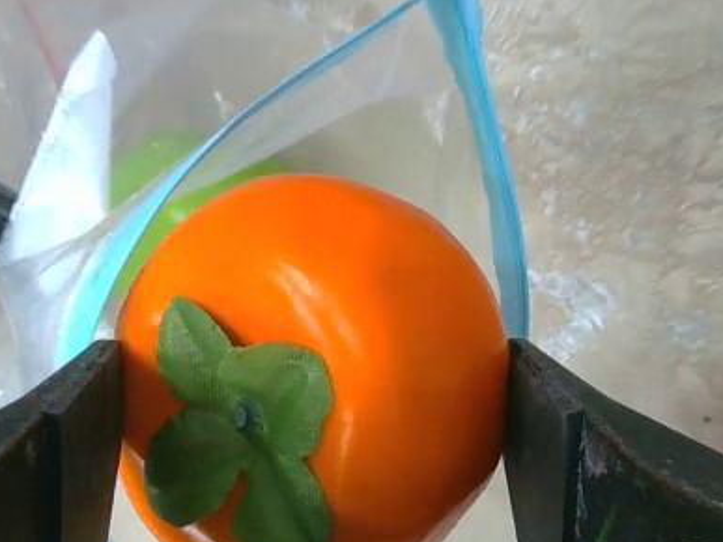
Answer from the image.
**What's the depth to the spot at pixel (574, 503), in centimeters? Round it.**
Roughly 10cm.

**depth of the spot at pixel (501, 361)
I need it in centimeters. Round it.**
About 14cm from the camera.

**Please report the distance between the lens and the spot at pixel (643, 51). I need it in centimeters. Round it.**
That's 24cm.

**distance the spot at pixel (441, 494) and the spot at pixel (501, 361)
I need it in centimeters. Round it.**
About 3cm.

**Which of the spot at pixel (340, 154) and the spot at pixel (441, 494) is the camera farther from?**
The spot at pixel (340, 154) is further.

**how about the spot at pixel (346, 150), is it farther than 50cm from the camera
(yes/no)**
No.

